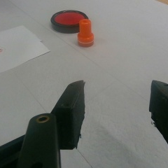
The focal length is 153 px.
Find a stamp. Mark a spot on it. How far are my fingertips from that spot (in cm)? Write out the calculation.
Where the fingertips would meet: pixel (116, 92), depth ≈ 11.2 cm
Stamp: pixel (85, 33), depth ≈ 22.9 cm
Ahead = object depth - fingertip depth = 22.9 - 11.2 = 11.7 cm
Right of the fingertips ≈ -3.7 cm
Down from the fingertips ≈ -8.3 cm
Total distance = √(ahead² + right² + down²) = √(11.7² + (-3.7)² + (-8.3)²) = 14.8 cm
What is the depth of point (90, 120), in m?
0.156
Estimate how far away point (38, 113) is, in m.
0.158
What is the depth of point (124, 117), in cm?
16.0
